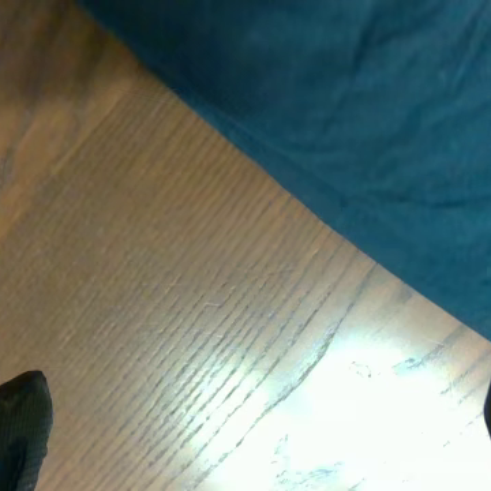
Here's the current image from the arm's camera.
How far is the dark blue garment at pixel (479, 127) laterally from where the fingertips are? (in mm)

Right 101mm

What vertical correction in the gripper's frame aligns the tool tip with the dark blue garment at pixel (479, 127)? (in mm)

Up 34mm

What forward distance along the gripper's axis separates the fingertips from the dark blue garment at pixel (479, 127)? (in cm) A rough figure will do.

About 14cm

